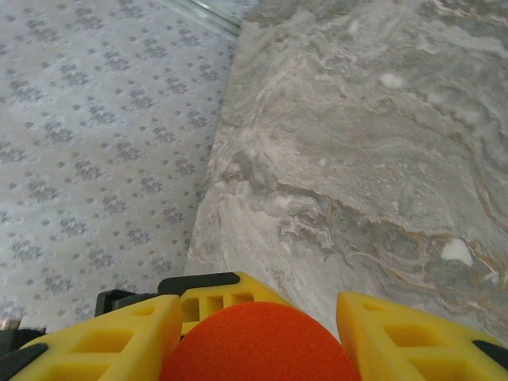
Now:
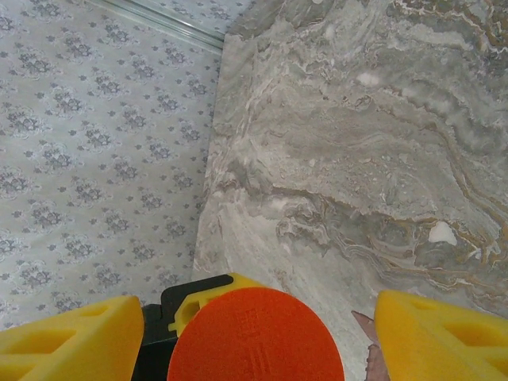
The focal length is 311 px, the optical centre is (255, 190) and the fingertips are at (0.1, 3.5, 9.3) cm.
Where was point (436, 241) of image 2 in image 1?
[449, 259]
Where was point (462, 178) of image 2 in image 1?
[485, 195]
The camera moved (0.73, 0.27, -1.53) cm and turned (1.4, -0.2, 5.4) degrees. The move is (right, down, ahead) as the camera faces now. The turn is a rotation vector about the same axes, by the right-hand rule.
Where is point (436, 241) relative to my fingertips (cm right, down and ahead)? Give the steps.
In image 1: (449, 259)
Lens distortion: small
With the camera's turn undone = (449, 259) rotated by (-1.4, 0.2, -5.4) degrees = (458, 248)
Parallax in x = 458 − 436 = 22 px
Pixels from centre = 458 − 255 = 203 px
Depth = (focal length × move right − pixels from centre × move ahead) / parallax = (311 × 0.73 − 203 × (-1.53)) / 22 = (227.03 − (-310.59)) / 22 = 537.62 / 22 = 24.4 cm
Right of the camera ≈ 14.3 cm
Down from the camera ≈ 4.1 cm
From the fingertips = (right, down, depth) − fingertips = (14.3, 4.1, 24.4) − (0.1, 3.5, 9.3) = (14.2, 0.6, 15.1) cm
Would the fingertips close on that exact spot? no
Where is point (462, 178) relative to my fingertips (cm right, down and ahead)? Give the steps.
In image 1: (485, 195)
Lens distortion: small
With the camera's turn undone = (485, 195) rotated by (-1.4, 0.2, -5.4) degrees = (486, 181)
Parallax in x = 486 − 462 = 24 px
Pixels from centre = 486 − 255 = 231 px
Depth = (focal length × move right − pixels from centre × move ahead) / parallax = (311 × 0.73 − 231 × (-1.53)) / 24 = (227.03 − (-353.43)) / 24 = 580.46 / 24 = 24.2 cm
Right of the camera ≈ 16.3 cm
Down from the camera ≈ -1.0 cm
From the fingertips = (right, down, depth) − fingertips = (16.3, -1.0, 24.2) − (0.1, 3.5, 9.3) = (16.2, -4.5, 14.9) cm
Would the fingertips close on that exact spot? no
